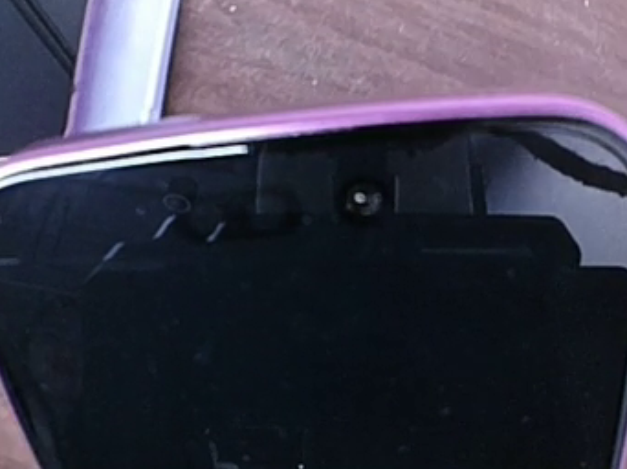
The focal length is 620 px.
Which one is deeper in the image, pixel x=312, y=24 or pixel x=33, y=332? pixel x=312, y=24
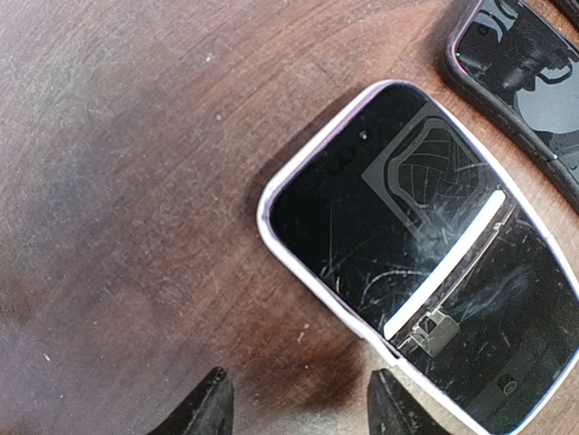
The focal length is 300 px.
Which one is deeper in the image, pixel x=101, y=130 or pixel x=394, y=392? pixel x=101, y=130
